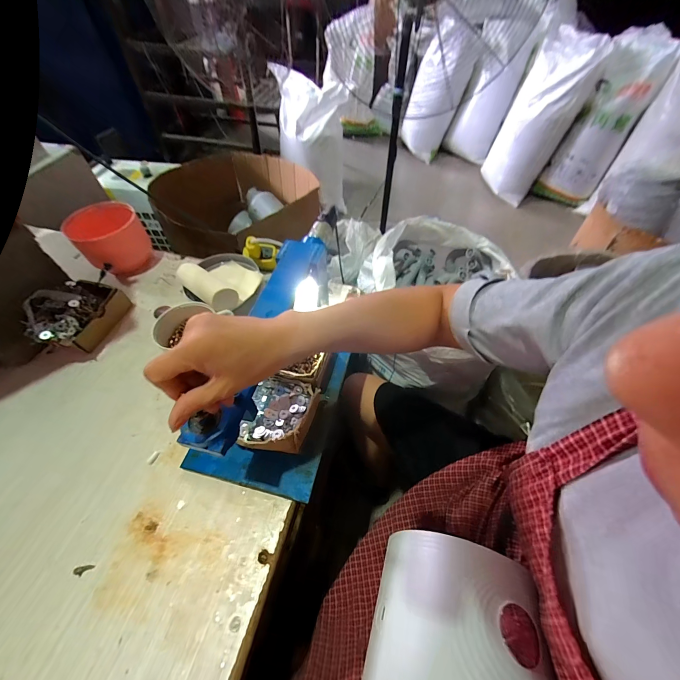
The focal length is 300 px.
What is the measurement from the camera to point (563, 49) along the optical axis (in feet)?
5.987

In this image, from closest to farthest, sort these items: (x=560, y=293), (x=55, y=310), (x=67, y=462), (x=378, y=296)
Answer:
1. (x=560, y=293)
2. (x=378, y=296)
3. (x=67, y=462)
4. (x=55, y=310)

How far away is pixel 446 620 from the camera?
0.843ft

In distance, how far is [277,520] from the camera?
417 millimetres

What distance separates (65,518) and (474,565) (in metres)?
0.542

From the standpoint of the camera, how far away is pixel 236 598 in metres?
0.369

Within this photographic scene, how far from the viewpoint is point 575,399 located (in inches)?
9.35

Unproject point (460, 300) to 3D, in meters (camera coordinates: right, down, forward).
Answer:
(0.137, -0.045, 0.343)

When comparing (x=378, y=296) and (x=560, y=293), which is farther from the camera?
(x=378, y=296)

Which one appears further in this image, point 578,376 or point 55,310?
point 55,310

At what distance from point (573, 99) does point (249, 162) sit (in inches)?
86.90

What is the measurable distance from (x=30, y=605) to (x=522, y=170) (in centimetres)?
306.7

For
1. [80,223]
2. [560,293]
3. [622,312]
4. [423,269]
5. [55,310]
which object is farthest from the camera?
[423,269]

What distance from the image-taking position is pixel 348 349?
1.123ft

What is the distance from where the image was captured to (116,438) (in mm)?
496

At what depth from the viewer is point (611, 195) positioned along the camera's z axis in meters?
1.077

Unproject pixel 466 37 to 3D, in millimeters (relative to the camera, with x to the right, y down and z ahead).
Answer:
(520, -1242, 1238)

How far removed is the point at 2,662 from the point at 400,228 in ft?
3.170

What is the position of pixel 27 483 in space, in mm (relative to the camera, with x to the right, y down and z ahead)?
(-478, 220, 462)

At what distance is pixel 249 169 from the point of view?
135.2cm

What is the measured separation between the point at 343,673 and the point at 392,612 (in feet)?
0.645

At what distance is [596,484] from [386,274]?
515mm
